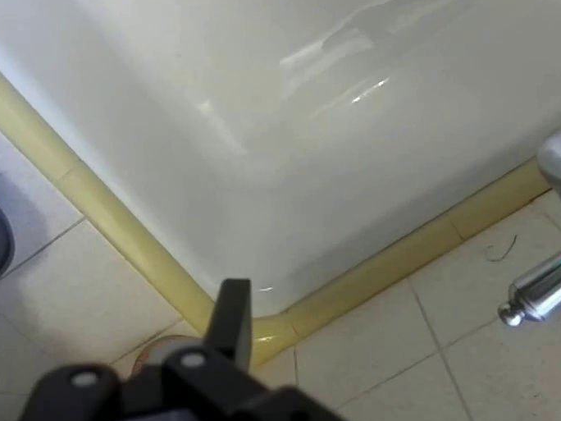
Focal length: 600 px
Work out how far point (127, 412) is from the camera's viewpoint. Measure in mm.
109 mm.

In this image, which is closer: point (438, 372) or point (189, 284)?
Point (438, 372).

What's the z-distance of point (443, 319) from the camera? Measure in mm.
404 mm.

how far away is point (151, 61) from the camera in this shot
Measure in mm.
553 mm.

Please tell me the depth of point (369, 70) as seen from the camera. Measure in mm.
574 mm.

